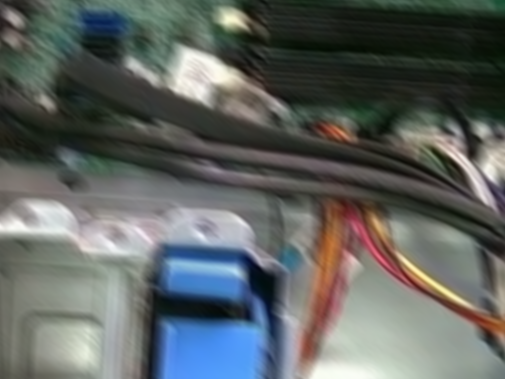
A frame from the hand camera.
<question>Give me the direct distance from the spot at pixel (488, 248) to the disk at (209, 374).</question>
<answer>It's about 12.4 cm.</answer>
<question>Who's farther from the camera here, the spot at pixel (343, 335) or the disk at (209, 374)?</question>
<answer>My answer is the spot at pixel (343, 335).</answer>
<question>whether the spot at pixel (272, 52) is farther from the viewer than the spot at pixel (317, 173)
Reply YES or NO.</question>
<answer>YES</answer>
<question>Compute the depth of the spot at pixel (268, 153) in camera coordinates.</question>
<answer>Looks like 22.9 cm.</answer>
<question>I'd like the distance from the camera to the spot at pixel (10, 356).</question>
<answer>The depth is 30.2 cm.</answer>
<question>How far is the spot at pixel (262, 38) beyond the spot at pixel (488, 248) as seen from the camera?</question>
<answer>Approximately 4.4 cm.</answer>
